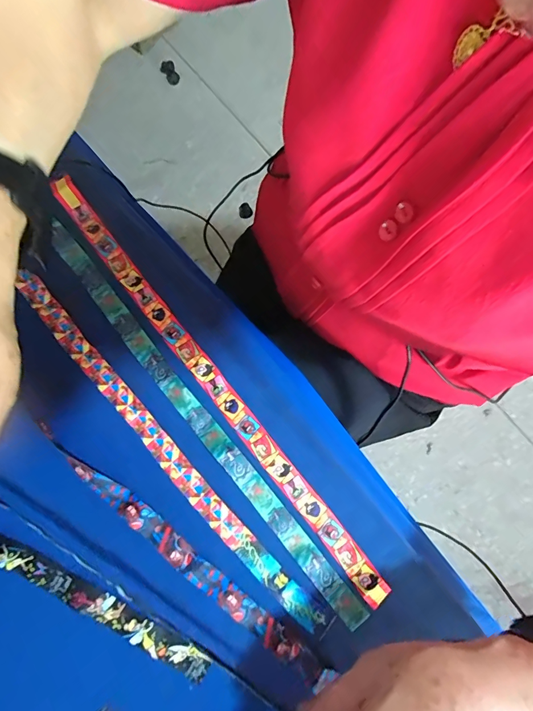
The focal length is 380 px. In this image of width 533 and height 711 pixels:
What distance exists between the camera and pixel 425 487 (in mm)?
1021

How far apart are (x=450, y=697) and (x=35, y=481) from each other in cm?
31.6

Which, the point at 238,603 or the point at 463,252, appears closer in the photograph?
the point at 463,252

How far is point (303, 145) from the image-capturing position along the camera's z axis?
22.9cm

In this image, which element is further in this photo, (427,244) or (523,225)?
(427,244)

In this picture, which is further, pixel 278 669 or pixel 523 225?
pixel 278 669

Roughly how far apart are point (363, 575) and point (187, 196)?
1.225 meters

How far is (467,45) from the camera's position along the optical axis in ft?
0.549

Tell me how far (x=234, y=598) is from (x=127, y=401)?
18.1cm

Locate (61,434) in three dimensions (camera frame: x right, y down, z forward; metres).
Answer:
(-0.174, 0.068, 0.323)

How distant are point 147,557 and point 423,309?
0.957ft

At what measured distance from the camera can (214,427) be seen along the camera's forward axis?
1.074 feet

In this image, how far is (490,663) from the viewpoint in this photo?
0.657 ft

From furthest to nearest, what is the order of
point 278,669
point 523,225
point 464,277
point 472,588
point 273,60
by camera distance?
point 273,60
point 472,588
point 278,669
point 464,277
point 523,225

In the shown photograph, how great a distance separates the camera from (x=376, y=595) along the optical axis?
301 millimetres

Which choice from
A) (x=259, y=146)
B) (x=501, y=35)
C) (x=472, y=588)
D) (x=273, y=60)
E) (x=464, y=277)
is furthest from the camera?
(x=259, y=146)

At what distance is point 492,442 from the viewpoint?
1.058 m

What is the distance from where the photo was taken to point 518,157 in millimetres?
172

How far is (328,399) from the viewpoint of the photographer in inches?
16.12

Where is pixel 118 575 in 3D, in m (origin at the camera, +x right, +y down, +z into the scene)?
(-0.119, 0.177, 0.306)

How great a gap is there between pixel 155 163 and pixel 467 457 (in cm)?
127.5

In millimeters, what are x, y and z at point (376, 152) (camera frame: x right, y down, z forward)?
(61, -112, 211)

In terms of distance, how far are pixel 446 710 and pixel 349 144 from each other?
30.0 cm
